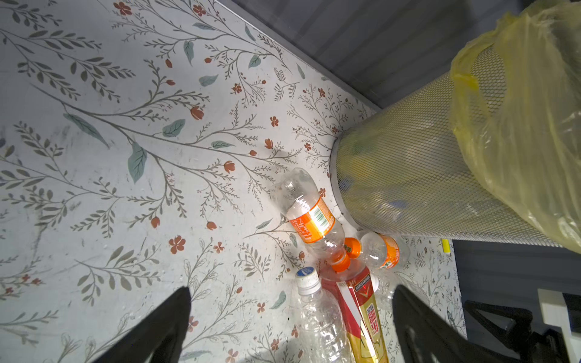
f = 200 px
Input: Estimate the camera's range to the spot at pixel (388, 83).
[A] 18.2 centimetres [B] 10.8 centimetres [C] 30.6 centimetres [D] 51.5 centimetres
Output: D
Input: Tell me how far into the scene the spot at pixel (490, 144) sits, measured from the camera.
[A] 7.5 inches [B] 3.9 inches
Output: A
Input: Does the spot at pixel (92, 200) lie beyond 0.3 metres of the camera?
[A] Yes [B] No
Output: B
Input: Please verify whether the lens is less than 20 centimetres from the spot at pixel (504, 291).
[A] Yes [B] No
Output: B
